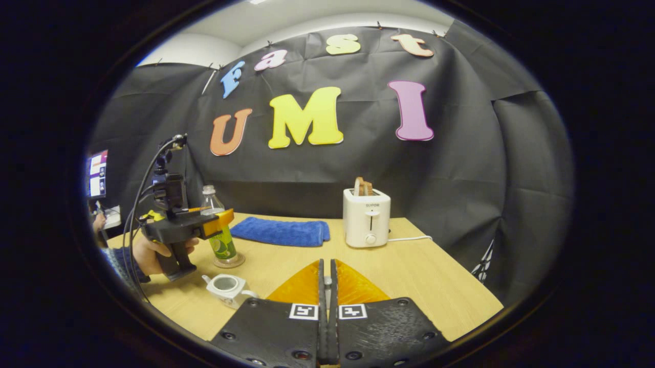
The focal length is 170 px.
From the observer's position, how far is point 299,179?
2.182 feet

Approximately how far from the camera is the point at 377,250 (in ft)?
1.30

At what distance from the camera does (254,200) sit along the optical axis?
0.72 metres

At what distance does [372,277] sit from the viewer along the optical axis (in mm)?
283

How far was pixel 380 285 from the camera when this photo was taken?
0.825 ft

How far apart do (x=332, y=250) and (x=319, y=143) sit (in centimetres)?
45.3

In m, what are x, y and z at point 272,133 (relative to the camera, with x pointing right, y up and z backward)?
(-0.256, 0.284, -0.688)

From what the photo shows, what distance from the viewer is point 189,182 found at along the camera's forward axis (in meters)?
0.79

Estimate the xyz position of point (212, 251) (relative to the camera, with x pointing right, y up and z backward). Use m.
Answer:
(-0.338, -0.209, -0.357)

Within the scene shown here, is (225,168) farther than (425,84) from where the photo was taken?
Yes

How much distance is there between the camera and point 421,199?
563 millimetres

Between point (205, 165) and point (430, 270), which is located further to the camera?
point (205, 165)

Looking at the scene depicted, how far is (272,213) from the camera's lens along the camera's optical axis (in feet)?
2.35

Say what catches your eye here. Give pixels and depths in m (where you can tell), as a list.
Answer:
- coaster (231, 265): 0.304 m
- folded blue towel (279, 231): 0.517 m
- bottle (219, 236)
- wooden table (419, 276): 0.255 m
- screen (95, 174)
- white toaster (366, 225): 0.405 m

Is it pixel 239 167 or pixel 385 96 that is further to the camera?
pixel 239 167

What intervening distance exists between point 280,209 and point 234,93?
876 millimetres

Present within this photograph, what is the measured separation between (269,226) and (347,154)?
0.42 meters

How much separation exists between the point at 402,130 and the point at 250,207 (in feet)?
2.51
